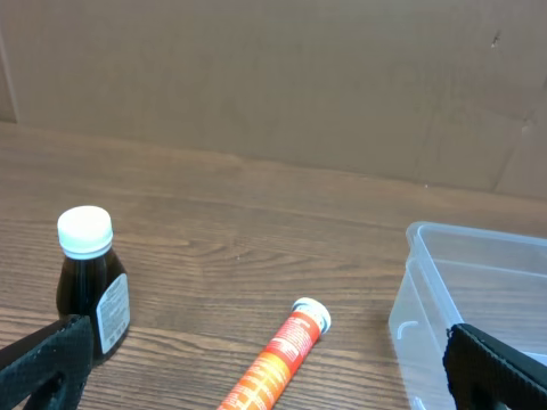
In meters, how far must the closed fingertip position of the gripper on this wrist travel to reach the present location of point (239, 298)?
0.246

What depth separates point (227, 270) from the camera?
365mm

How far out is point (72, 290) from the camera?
0.738 ft

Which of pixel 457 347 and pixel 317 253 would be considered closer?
pixel 457 347

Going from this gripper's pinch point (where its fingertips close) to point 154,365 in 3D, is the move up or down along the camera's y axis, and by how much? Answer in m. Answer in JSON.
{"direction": "down", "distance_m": 0.081}

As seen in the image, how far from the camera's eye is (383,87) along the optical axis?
55.4 cm

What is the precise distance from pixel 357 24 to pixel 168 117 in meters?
0.315

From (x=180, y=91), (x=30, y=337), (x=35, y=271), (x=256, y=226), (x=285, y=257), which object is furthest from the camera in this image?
(x=180, y=91)

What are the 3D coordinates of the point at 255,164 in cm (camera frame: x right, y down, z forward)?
(-2.8, -6.5, 59.4)

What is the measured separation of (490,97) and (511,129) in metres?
0.066

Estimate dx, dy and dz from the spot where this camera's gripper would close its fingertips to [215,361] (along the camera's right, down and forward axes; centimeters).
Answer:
(-4.1, 8.3, 17.9)

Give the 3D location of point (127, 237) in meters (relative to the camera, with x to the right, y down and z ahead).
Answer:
(-0.154, 0.034, 0.387)

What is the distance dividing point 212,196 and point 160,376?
26.6 cm

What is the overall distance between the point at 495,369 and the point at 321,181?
1.650 ft

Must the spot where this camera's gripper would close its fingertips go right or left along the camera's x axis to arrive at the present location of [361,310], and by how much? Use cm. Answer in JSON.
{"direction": "right", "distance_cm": 8.4}

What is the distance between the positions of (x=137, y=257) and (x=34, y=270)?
0.088m

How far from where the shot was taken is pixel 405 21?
0.509 meters

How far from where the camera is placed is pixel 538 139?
584 millimetres

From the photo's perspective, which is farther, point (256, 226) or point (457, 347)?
point (256, 226)

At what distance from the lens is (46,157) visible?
51.8 centimetres

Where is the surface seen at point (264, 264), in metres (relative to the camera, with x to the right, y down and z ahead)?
(-0.009, 0.061, 0.380)

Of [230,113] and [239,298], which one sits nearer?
[239,298]

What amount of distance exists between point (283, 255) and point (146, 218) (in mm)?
163

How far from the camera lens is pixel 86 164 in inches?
20.25

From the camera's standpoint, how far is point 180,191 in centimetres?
48.8

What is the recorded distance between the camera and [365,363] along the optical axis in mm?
292

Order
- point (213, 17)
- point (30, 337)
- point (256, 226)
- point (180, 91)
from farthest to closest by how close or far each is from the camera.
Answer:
point (180, 91), point (213, 17), point (256, 226), point (30, 337)
